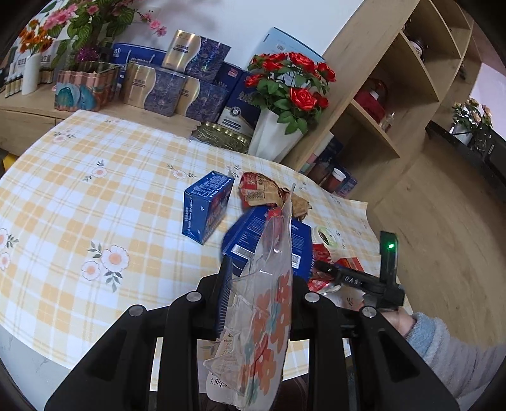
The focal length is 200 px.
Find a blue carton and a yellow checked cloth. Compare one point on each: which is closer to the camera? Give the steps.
Blue carton: at (206, 199), depth ≈ 24.6 cm
Yellow checked cloth: at (92, 240), depth ≈ 19.3 cm
Compare the depths: 19.3 < 24.6
Closer: yellow checked cloth
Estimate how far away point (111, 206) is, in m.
0.24
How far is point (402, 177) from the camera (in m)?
0.74
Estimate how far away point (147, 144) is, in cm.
39.4
